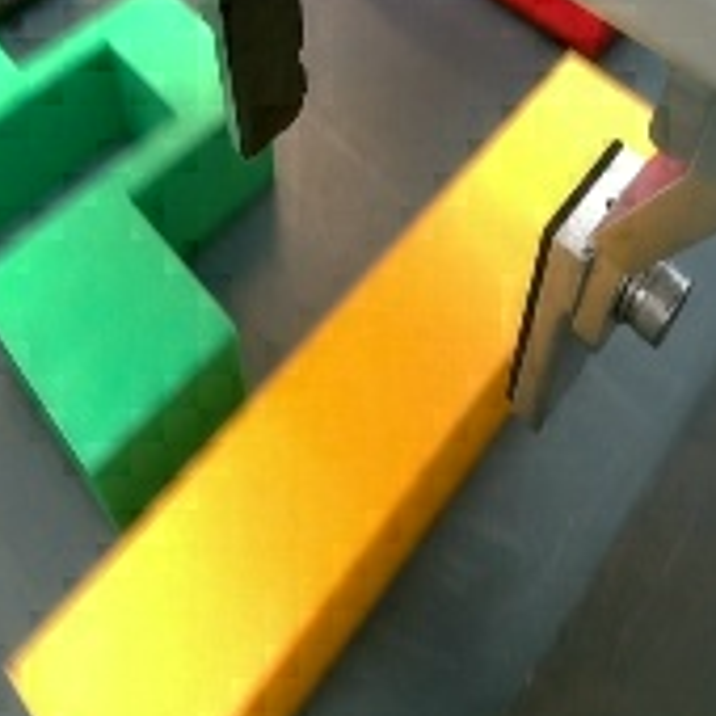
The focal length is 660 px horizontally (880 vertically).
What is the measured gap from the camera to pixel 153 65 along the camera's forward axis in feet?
0.707

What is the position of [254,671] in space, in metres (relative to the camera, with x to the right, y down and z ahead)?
(-0.020, 0.046, 0.126)

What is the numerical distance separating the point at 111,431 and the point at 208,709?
0.191 feet

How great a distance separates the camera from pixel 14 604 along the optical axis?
0.168 metres

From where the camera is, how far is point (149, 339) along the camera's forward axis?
0.168 metres

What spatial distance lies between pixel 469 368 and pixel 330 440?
3.6cm

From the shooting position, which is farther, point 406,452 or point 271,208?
point 271,208

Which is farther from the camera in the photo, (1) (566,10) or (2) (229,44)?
(1) (566,10)

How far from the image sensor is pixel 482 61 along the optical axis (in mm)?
268

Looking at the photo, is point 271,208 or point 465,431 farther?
point 271,208

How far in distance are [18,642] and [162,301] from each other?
0.243 ft

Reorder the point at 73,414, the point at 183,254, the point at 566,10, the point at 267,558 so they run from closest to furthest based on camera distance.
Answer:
1. the point at 267,558
2. the point at 73,414
3. the point at 183,254
4. the point at 566,10

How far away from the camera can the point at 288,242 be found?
22.3cm

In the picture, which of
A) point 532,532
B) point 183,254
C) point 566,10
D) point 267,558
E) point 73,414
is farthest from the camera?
point 566,10

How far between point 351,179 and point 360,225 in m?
0.017

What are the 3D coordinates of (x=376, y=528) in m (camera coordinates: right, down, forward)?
(0.004, 0.027, 0.140)

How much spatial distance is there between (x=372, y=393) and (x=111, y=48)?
0.138 m

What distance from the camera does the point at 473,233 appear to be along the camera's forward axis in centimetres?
17.7

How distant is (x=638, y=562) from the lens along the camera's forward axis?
0.158m

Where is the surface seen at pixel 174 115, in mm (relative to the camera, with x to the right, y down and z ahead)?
(-58, -57, 207)

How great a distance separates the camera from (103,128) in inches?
9.27

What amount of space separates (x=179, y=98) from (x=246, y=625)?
0.133m

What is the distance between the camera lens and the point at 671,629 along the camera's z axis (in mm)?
138
